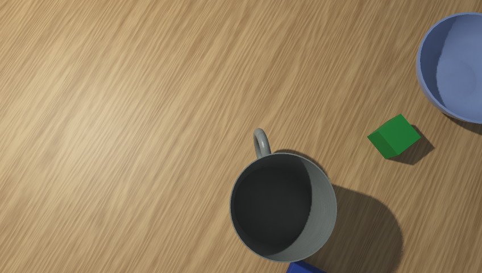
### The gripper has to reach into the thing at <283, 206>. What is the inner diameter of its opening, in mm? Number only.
96

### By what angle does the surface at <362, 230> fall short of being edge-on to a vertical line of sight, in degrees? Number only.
90

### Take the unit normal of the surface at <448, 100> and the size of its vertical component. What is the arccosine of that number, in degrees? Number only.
7

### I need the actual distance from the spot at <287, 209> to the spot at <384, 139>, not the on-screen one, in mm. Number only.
146

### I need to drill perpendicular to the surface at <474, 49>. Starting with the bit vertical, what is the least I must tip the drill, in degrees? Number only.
40

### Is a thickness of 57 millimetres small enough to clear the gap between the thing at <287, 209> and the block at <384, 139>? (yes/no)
Yes.

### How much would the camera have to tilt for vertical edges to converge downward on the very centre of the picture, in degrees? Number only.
11

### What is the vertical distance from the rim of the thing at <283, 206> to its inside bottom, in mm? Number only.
113

